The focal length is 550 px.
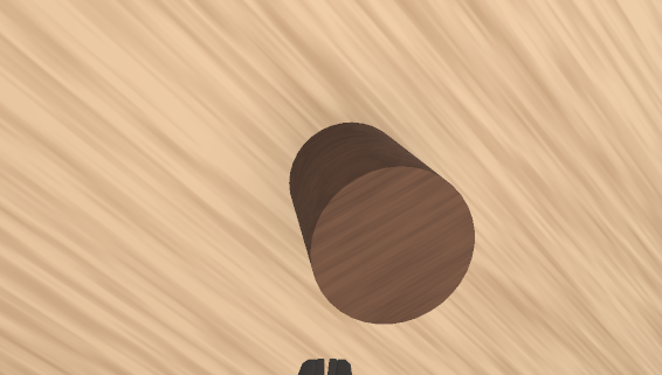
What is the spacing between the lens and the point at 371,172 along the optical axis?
0.161m

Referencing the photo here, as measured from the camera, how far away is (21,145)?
0.219 metres

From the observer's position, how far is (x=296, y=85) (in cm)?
22.7

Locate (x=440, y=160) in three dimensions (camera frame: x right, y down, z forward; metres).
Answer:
(0.049, -0.012, 0.245)

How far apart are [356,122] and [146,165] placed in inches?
3.34

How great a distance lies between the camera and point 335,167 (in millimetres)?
181

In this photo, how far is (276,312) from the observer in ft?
0.831

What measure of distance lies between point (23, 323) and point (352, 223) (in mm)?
155

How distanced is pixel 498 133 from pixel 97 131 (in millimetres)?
165

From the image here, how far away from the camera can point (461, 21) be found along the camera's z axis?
0.229 metres

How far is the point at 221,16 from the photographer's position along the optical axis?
216 millimetres

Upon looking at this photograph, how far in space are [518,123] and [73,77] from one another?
0.595ft

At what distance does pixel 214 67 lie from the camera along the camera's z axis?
22.0cm

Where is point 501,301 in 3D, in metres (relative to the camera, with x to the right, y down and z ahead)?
(0.086, 0.058, 0.271)

